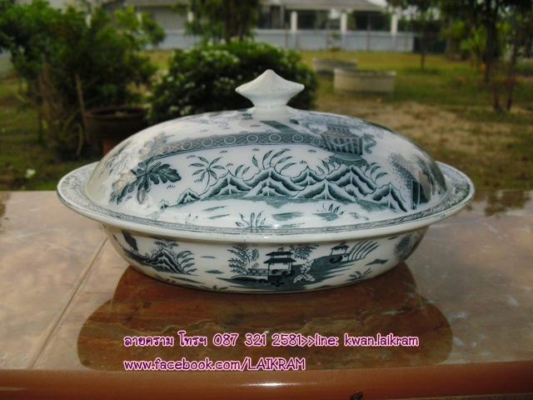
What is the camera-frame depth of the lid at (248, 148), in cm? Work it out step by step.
Opposite edges: (84, 187), (447, 185)
Actual span parallel to the image plane ≈ 26.4 cm
Span in the image = √((447 − 84)² + (187 − 185)²) = 363 px
Focal length ≈ 550 px
Distance = focal length × actual span / span in the image = 550 × 26.4 / 363 = 40.0 cm
